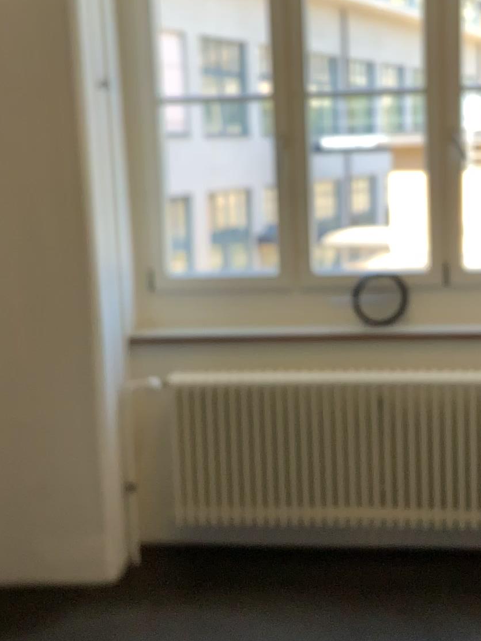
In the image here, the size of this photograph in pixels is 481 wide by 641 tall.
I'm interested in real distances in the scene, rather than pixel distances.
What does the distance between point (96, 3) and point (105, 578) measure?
2.21m

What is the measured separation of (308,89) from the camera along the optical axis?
3.72 meters

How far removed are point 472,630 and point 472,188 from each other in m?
1.66

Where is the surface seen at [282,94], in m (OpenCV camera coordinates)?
(0.17, -0.91, 3.74)

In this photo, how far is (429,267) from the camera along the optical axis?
12.4 ft

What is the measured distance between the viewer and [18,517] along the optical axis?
3683 mm

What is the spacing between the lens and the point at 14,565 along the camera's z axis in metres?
3.70

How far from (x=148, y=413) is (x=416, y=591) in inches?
47.7

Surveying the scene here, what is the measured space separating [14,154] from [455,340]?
5.96 feet

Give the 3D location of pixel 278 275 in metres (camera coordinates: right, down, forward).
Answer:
(0.16, -0.19, 3.91)

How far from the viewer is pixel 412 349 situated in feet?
12.2

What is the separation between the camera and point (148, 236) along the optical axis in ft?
12.9

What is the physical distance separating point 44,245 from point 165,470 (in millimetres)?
1016

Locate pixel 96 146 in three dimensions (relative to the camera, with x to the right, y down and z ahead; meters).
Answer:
(-0.55, -0.67, 3.63)

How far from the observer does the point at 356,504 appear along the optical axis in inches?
146

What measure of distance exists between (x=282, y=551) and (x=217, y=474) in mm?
407

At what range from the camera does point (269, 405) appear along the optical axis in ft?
12.1

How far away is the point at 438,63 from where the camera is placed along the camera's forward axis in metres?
3.59
